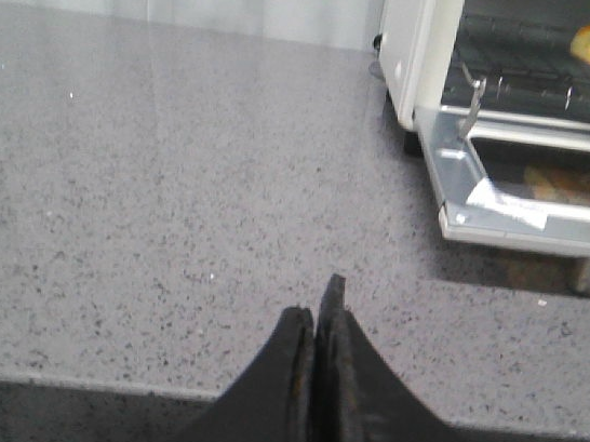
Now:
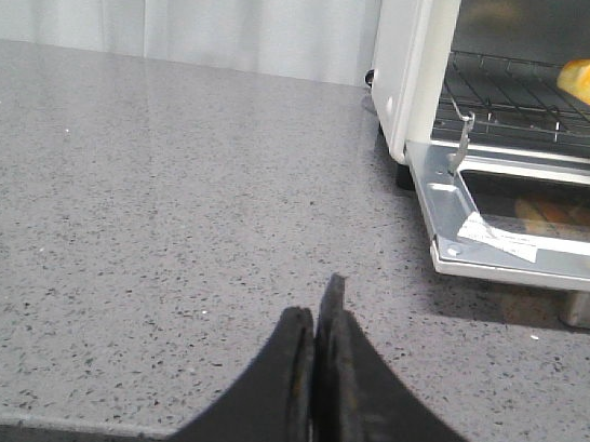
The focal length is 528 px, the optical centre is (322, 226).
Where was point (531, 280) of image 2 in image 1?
[539, 247]
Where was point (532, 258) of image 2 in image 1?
[541, 225]
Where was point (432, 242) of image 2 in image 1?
[441, 208]
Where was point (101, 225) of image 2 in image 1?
[107, 189]
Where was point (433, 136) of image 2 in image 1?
[443, 102]
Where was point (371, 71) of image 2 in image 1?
[379, 36]
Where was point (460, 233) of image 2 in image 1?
[469, 200]
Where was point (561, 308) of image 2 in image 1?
[569, 274]
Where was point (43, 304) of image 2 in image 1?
[52, 266]
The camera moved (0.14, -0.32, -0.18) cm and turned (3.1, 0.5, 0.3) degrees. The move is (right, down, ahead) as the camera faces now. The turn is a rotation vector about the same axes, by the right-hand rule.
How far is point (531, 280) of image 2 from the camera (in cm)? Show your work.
Match in image 1: (539, 247)
Lens distortion: small
Corrected for the turn = (539, 247) rotated by (-3.1, -0.5, -0.3) degrees = (535, 274)
Parallax in y = 274 - 280 = -6 px, too small to triangulate
Depth by eye ≈ 25.1 cm
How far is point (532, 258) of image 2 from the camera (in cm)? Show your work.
Match in image 1: (541, 225)
Lens distortion: small
Corrected for the turn = (541, 225) rotated by (-3.1, -0.5, -0.3) degrees = (536, 252)
Parallax in y = 252 - 258 = -6 px, too small to triangulate
Depth by eye ≈ 25.7 cm
